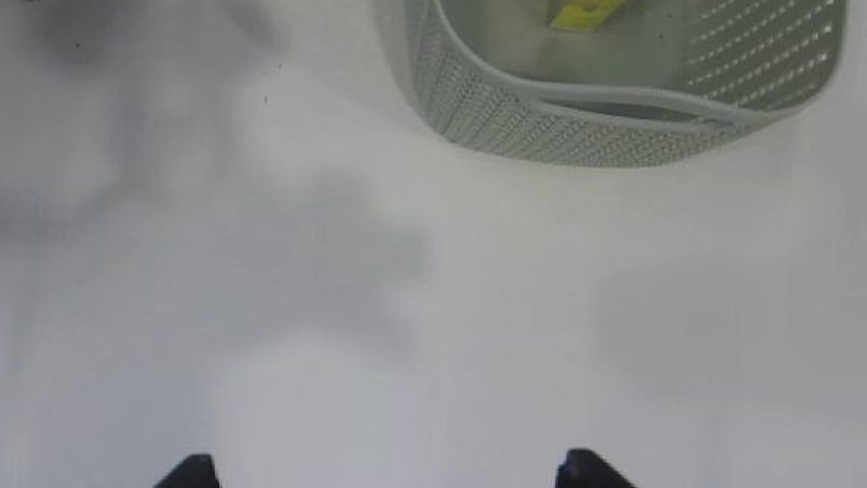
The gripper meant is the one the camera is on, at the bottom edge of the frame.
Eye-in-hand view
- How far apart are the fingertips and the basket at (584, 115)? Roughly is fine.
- 171 millimeters
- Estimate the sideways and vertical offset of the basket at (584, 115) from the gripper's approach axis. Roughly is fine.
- right by 70 millimeters / up by 33 millimeters
